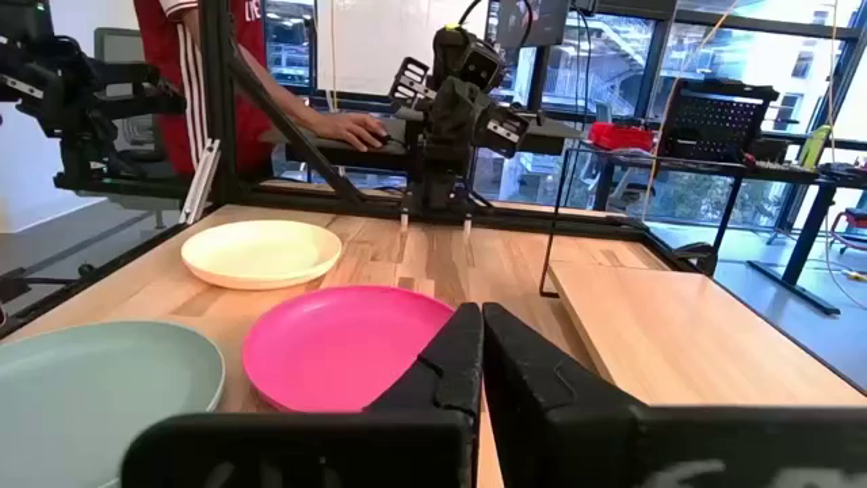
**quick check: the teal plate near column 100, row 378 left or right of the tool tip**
left

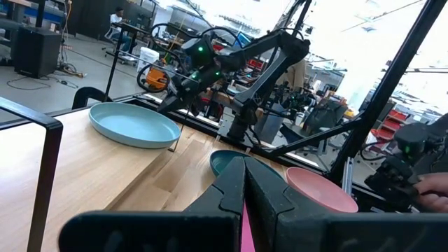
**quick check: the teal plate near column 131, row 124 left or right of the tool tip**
left

